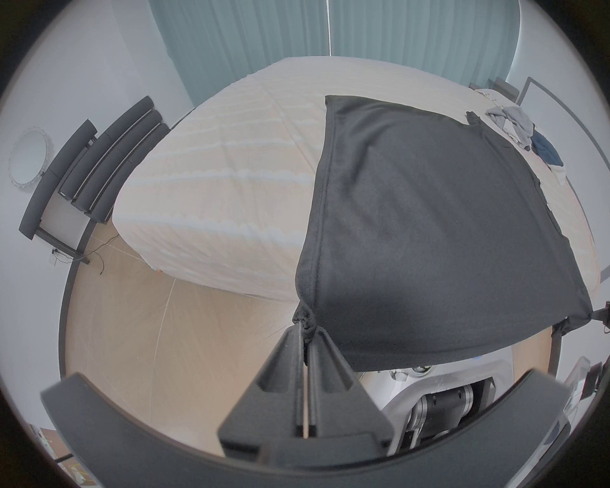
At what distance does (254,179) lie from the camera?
0.194 metres

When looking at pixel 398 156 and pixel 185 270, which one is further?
pixel 185 270

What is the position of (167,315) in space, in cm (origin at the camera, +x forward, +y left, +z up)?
(54.3, 57.8, -30.3)

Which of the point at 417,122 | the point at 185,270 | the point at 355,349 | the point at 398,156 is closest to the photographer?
the point at 355,349

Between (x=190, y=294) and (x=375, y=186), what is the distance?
733 millimetres

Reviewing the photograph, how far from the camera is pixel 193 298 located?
57.3 centimetres

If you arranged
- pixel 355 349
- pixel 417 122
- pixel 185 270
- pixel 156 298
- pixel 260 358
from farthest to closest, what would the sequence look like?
pixel 156 298 > pixel 260 358 > pixel 185 270 > pixel 417 122 > pixel 355 349

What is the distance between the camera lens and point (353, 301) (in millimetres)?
135

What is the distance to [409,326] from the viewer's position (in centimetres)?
12.4

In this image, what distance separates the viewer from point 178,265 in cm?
29.0

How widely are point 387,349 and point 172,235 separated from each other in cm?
30.2

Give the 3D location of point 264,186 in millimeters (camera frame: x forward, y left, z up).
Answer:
(188, 47, 68)

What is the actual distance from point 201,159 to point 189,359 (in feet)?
2.248

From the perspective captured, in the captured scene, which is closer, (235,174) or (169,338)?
(235,174)

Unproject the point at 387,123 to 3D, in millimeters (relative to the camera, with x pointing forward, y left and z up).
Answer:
(227, -144, 209)

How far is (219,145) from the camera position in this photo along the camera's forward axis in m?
0.243

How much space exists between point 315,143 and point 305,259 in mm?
174

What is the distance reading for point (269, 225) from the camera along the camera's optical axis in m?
0.173

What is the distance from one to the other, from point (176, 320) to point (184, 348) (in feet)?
0.394

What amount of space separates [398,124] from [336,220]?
24.4cm

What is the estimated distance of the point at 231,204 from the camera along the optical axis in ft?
0.607

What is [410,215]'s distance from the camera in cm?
15.1

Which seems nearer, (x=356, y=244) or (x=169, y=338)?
(x=356, y=244)
